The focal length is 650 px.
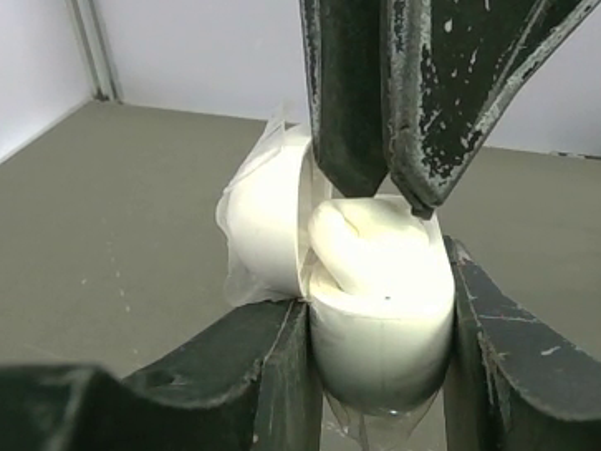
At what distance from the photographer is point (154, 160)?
0.771m

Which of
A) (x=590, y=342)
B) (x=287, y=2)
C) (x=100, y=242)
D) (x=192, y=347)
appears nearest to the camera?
(x=192, y=347)

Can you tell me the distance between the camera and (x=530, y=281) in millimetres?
548

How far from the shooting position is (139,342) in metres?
0.541

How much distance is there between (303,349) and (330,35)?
52 millimetres

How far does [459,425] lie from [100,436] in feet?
0.218

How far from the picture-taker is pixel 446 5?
0.324ft

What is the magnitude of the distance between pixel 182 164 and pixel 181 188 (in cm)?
4.9

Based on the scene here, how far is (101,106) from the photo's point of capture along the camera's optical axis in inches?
35.48

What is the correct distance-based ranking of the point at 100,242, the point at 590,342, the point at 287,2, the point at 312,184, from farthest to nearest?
the point at 287,2 → the point at 100,242 → the point at 590,342 → the point at 312,184

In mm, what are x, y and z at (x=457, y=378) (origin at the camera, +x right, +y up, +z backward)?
(23, -23, -96)

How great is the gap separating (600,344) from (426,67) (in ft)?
1.497

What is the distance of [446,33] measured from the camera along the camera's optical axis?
9.9 cm

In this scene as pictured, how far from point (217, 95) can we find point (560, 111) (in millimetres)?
462

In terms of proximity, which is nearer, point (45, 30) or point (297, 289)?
point (297, 289)

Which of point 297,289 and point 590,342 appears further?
point 590,342

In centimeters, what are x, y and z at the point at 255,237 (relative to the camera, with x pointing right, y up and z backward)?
(-0.7, -0.2, -10.5)

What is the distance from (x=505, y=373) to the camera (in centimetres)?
7.5

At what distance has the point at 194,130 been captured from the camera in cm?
82.5

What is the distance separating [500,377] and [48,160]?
0.789m

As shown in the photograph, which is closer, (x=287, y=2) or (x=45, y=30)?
(x=287, y=2)

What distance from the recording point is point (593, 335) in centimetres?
49.3

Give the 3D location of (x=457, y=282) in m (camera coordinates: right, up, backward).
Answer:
(0.028, -0.010, -0.112)
